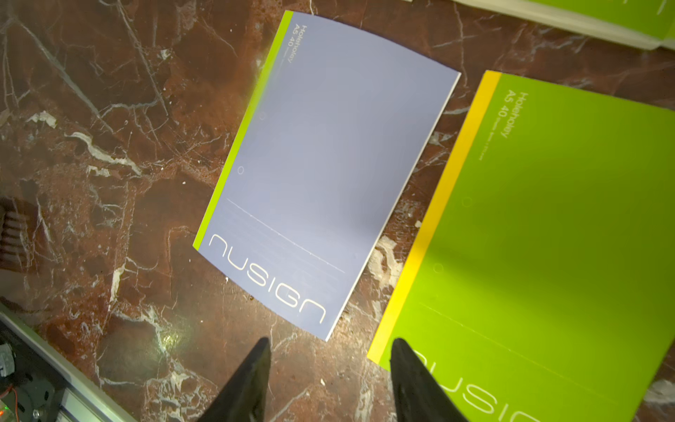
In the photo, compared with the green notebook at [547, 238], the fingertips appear lower.
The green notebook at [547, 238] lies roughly 15.7 centimetres from the fingertips.
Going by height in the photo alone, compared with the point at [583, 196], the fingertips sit lower.
